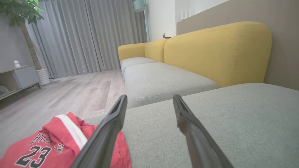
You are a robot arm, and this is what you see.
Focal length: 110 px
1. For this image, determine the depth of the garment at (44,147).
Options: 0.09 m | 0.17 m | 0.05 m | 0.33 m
0.17 m
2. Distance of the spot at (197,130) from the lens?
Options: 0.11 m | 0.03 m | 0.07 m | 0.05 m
0.07 m
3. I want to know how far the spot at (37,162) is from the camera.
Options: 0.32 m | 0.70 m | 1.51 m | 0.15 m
0.15 m
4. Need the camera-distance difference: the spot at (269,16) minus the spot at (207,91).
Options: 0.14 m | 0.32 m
0.14 m
